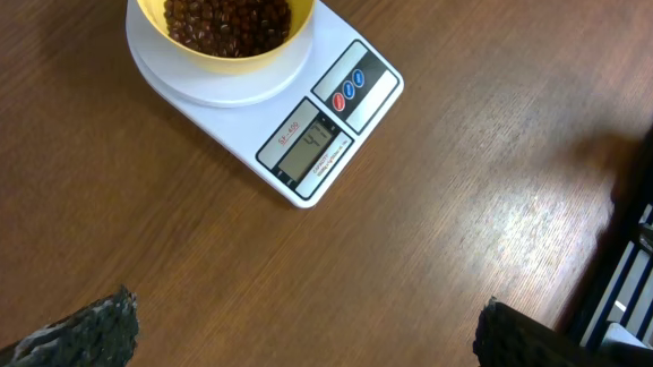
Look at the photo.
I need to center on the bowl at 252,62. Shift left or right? Left
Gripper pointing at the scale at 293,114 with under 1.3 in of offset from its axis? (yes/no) Yes
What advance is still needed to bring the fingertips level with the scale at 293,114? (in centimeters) 22.4 cm
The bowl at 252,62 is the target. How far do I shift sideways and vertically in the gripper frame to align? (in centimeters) 4.0 cm left / 3.9 cm up
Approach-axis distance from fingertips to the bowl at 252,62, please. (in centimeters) 18.8 cm
